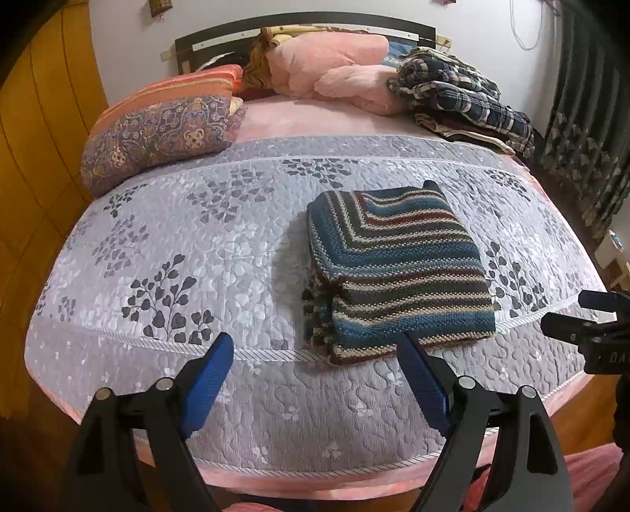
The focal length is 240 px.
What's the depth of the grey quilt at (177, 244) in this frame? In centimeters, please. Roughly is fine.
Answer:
It's roughly 41 cm from the lens.
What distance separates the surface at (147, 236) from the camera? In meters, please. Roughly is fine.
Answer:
Estimated at 0.43 m.
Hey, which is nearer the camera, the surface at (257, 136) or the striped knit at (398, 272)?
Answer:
Should be the striped knit at (398, 272).
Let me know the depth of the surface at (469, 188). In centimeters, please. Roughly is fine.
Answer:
Roughly 50 cm.
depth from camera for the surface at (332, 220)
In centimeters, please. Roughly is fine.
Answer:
Roughly 33 cm from the viewpoint.
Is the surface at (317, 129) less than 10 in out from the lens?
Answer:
no
